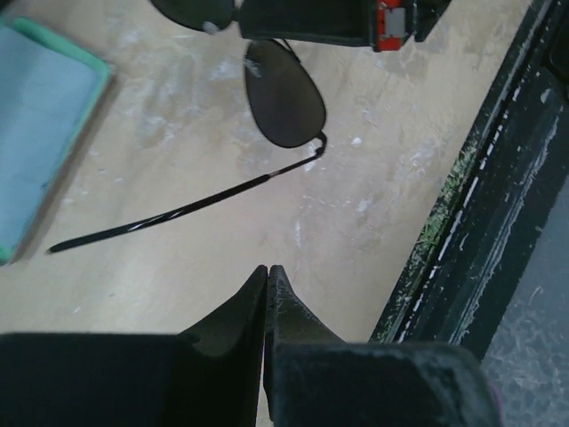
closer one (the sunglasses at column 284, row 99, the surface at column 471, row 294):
sunglasses at column 284, row 99
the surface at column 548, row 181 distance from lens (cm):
38.7
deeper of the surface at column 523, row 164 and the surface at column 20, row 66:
surface at column 523, row 164
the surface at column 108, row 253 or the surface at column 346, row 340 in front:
surface at column 108, row 253
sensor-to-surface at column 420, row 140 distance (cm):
34.3
